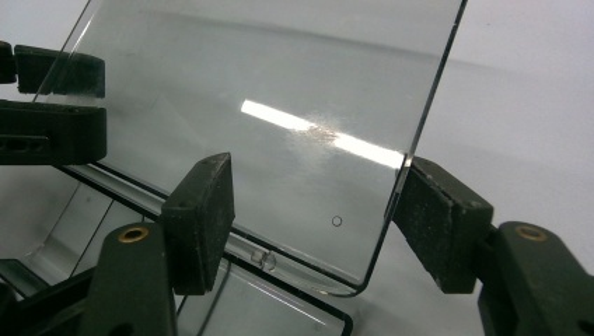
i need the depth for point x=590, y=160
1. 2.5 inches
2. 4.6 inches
2.
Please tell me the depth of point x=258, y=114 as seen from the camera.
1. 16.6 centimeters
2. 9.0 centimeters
1.
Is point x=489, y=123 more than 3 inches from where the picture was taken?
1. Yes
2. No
1.
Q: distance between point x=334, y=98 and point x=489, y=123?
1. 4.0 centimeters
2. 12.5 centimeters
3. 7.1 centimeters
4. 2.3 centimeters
3.
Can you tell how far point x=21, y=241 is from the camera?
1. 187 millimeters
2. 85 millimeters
1.
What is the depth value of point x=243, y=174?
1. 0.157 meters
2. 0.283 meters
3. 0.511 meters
1.
